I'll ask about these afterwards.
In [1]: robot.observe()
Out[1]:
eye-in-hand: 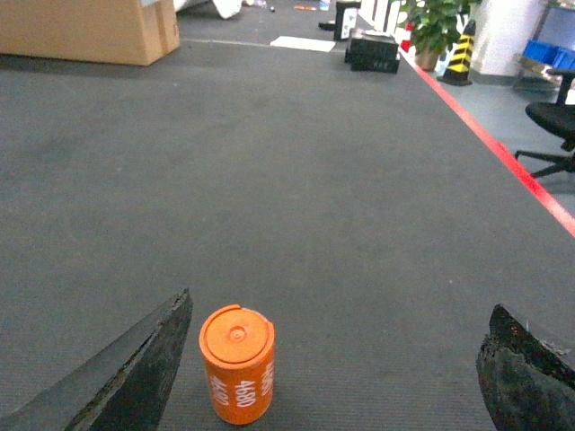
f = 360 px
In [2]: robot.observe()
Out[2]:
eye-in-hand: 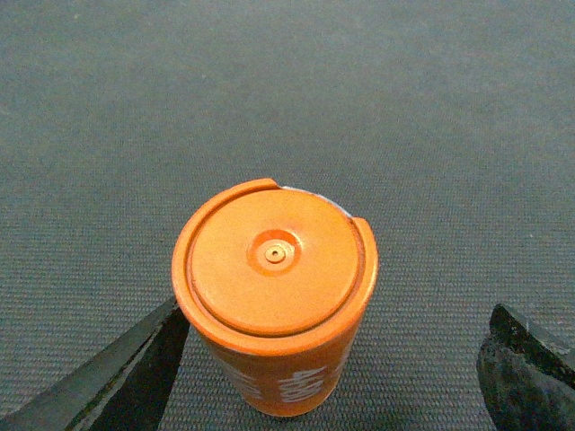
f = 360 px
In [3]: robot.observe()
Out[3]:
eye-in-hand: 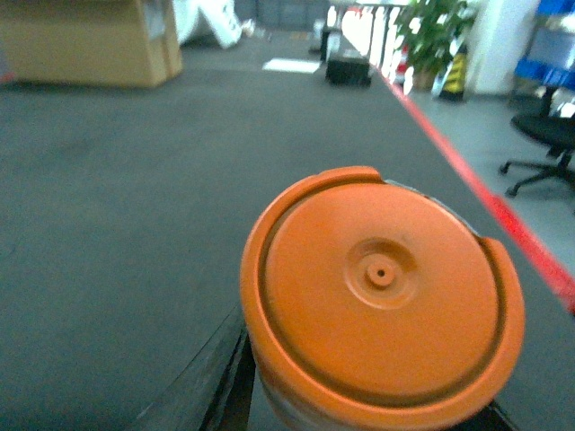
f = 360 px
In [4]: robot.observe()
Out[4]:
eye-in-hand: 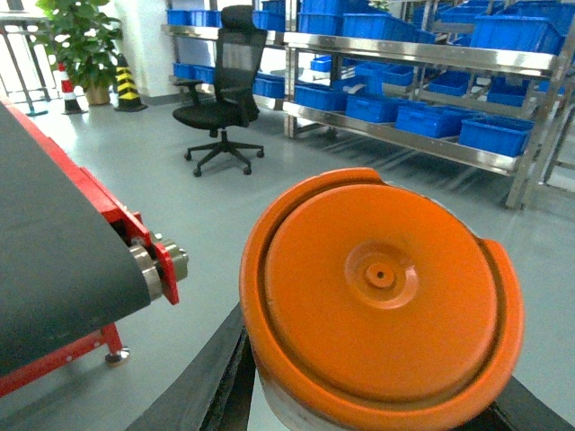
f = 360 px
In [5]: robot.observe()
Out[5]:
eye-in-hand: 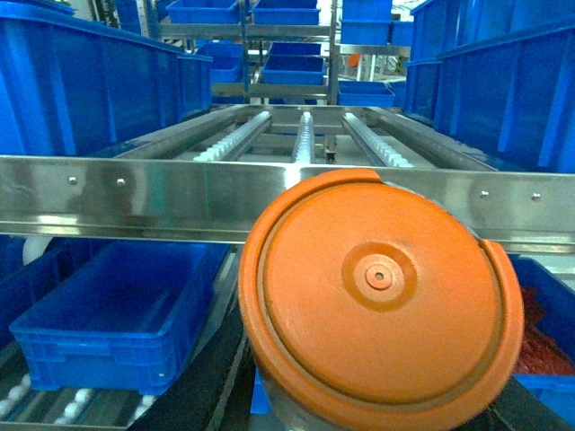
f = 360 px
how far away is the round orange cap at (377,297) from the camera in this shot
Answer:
0.063 metres
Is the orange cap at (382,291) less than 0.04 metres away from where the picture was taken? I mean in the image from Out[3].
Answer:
no
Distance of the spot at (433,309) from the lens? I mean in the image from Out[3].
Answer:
0.063 metres
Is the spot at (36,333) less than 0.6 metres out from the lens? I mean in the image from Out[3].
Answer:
yes
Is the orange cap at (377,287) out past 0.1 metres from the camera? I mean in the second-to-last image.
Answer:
no
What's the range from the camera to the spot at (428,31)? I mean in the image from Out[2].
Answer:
0.332 metres
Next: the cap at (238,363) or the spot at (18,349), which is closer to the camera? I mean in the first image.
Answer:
the cap at (238,363)
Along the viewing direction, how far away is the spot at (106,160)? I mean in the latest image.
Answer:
0.392 metres
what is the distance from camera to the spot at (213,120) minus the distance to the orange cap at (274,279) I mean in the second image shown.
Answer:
0.170 metres
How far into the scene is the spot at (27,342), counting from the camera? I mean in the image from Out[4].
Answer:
0.401 metres
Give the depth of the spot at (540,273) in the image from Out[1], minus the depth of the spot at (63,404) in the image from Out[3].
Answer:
0.113 metres
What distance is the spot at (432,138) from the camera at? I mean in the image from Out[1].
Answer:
0.699 metres
